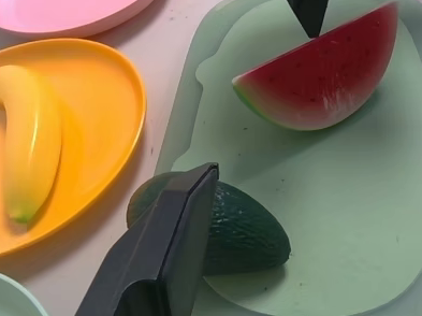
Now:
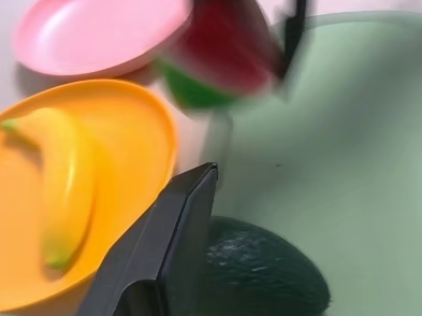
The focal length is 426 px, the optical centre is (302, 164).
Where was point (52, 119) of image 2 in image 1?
[16, 76]
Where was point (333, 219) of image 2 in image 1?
[296, 181]
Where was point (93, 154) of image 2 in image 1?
[60, 112]
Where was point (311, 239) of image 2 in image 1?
[275, 199]
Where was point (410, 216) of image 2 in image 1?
[369, 180]
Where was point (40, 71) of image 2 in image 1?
[3, 28]
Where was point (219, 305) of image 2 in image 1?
hidden
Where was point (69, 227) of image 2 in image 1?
[34, 182]
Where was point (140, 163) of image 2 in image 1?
[107, 124]
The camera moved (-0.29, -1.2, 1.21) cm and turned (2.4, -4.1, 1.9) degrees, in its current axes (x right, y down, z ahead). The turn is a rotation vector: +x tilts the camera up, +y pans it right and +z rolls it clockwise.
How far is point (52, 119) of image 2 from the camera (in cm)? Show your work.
Match in image 1: (16, 76)
Lens distortion: small
With the camera's turn undone = (16, 76) rotated by (-2.4, 4.1, -1.9) degrees = (58, 106)
Disparity in y = 106 - 119 = -13 px
Pixels from centre = 106 - 164 = -58 px
Depth = (focal length · move down - pixels from centre · move ahead) / disparity = (426 · (-1.2) - (-58) · 1.21) / (-13) = (-511.2 - (-70.18)) / (-13) = -441.02 / (-13) = 33.9 cm
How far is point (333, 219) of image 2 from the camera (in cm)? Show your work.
Match in image 1: (296, 181)
Lens distortion: small
With the camera's turn undone = (296, 181) rotated by (-2.4, 4.1, -1.9) degrees = (327, 199)
Disparity in y = 199 - 219 = -20 px
Pixels from centre = 199 - 164 = 35 px
Depth = (focal length · move down - pixels from centre · move ahead) / disparity = (426 · (-1.2) - 35 · 1.21) / (-20) = (-511.2 - 42.35) / (-20) = -553.55 / (-20) = 27.7 cm
